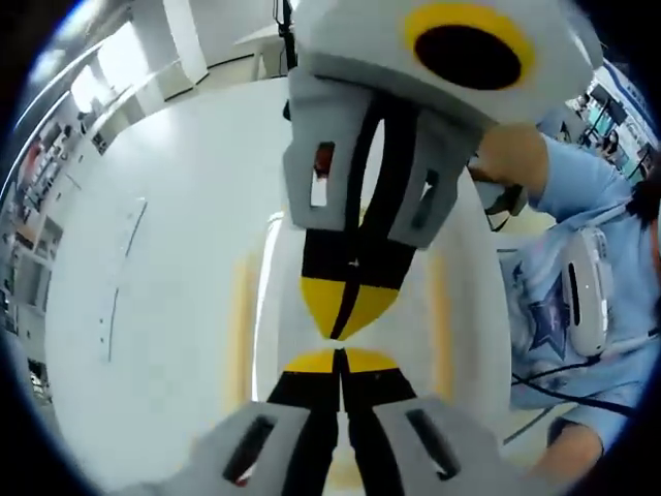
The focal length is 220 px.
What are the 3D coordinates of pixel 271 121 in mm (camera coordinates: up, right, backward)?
(236, -125, -350)

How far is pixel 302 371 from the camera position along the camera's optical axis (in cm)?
8.0

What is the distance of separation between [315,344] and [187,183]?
0.315 metres

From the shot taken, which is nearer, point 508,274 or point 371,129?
point 371,129

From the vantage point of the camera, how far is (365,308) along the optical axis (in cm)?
10.3

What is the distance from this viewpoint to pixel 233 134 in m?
0.338

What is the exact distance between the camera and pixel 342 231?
88 mm

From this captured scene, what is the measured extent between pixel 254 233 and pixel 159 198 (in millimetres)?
223

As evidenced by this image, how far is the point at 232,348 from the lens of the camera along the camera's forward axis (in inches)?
7.30

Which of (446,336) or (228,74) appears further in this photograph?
(228,74)

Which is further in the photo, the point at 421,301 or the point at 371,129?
the point at 421,301

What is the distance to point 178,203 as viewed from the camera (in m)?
0.270

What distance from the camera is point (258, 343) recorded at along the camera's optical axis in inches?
7.45

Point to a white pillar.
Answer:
(186, 41)

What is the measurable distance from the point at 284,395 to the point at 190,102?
0.779 m

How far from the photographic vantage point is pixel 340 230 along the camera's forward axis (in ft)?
0.289

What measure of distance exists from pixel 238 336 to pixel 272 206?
0.158 metres

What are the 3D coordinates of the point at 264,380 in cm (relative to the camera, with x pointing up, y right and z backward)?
(-12.9, -6.9, -17.2)
